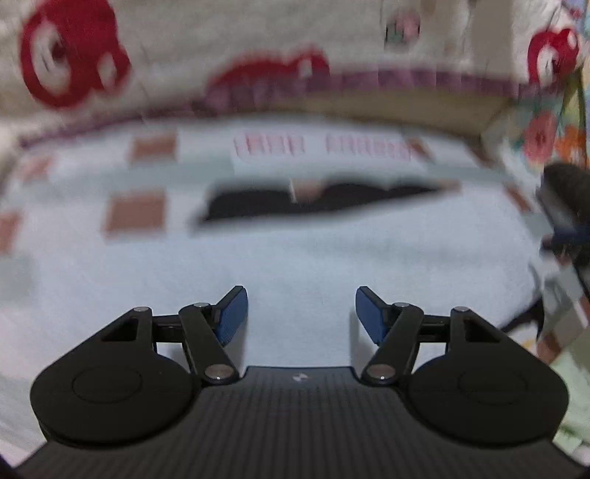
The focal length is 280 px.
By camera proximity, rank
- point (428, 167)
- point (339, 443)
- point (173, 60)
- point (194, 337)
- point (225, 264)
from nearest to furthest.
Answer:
1. point (339, 443)
2. point (194, 337)
3. point (225, 264)
4. point (173, 60)
5. point (428, 167)

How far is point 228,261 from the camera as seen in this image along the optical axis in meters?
0.219

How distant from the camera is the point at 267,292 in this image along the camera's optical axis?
8.04 inches

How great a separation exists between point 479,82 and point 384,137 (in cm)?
26.3

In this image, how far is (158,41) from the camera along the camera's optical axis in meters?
0.263

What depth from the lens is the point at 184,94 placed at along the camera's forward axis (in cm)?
33.7

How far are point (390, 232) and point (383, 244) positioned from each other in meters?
0.021

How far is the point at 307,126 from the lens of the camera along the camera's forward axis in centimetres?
39.8

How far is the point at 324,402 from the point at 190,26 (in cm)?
40.8

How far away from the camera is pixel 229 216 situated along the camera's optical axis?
252 mm

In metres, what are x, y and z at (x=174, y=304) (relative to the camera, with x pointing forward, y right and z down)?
(0.188, -0.094, 0.050)

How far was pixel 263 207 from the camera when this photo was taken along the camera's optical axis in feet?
0.872

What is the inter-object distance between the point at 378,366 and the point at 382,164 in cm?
33.3

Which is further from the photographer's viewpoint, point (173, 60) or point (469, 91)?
point (469, 91)

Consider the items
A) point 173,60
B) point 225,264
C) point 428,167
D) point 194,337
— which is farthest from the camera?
point 428,167

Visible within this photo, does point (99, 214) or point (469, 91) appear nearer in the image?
point (99, 214)

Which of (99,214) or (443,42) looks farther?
(443,42)

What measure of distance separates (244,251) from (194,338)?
0.151 metres

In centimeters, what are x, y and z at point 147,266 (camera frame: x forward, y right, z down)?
(20.6, -12.8, 2.3)

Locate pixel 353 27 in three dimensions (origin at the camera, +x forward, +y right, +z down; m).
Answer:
(0.309, 0.078, -0.308)

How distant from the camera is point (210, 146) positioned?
12.94 inches

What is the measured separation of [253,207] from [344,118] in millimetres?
265

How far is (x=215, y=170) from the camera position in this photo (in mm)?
297
